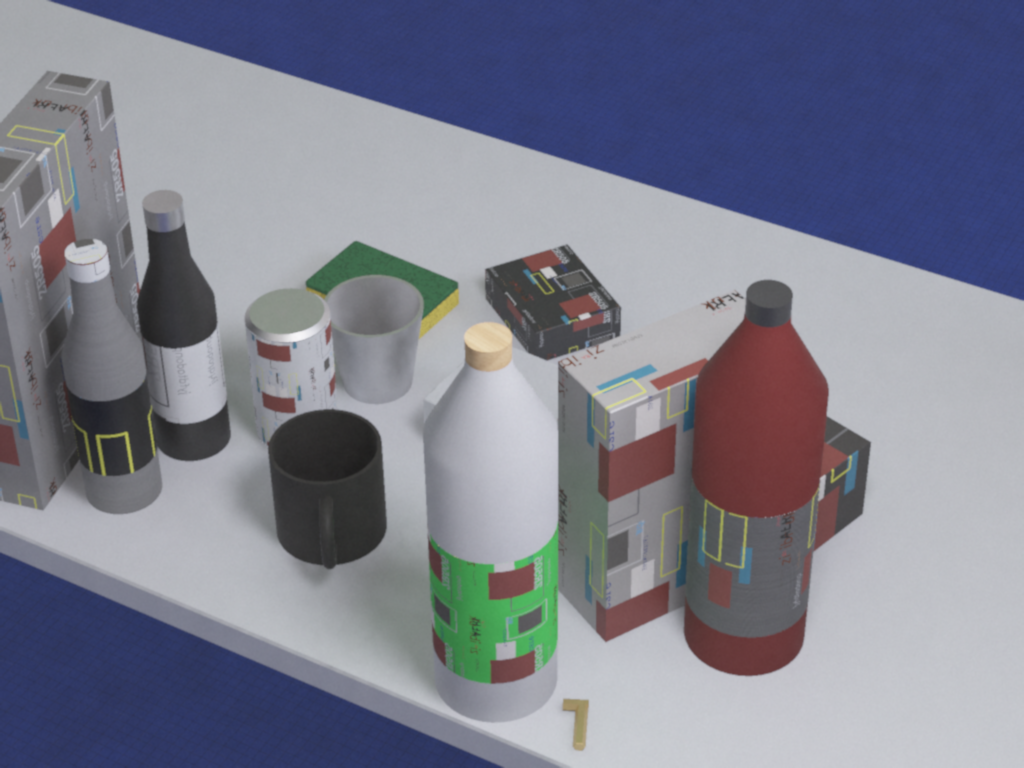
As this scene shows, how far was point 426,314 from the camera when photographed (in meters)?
1.942

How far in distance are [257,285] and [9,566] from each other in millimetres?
915

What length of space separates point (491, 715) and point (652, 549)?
164 mm

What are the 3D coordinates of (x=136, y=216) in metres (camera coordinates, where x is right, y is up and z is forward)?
(-0.340, 0.151, 2.091)

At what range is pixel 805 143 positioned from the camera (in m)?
3.457

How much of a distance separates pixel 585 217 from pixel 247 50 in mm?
1710

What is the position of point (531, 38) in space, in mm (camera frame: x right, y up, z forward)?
(31, 552, 3695)

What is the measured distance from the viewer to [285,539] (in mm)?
1746

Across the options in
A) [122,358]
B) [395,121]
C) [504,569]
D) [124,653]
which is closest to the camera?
[504,569]

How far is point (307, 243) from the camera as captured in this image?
2057 mm

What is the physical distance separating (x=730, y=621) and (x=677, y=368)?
0.188 metres

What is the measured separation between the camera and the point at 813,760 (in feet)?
5.218

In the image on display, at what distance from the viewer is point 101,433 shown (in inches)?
68.32

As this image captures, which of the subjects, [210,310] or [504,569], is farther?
[210,310]

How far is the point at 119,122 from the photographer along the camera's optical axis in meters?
2.209

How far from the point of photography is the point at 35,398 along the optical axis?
5.710 ft

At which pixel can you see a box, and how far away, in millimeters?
[552, 303], 1931 millimeters
